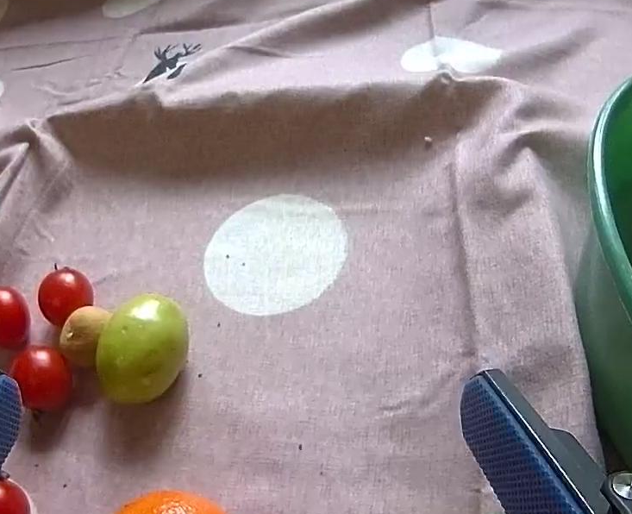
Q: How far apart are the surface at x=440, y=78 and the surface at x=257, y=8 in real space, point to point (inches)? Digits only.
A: 7.7
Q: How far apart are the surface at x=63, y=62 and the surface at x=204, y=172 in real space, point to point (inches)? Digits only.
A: 8.5
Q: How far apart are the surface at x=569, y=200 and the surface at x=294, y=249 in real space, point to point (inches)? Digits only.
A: 5.0
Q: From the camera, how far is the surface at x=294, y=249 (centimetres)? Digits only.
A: 24.7
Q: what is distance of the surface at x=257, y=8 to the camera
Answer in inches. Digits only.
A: 15.2
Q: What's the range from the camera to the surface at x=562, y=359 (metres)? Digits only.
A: 0.164
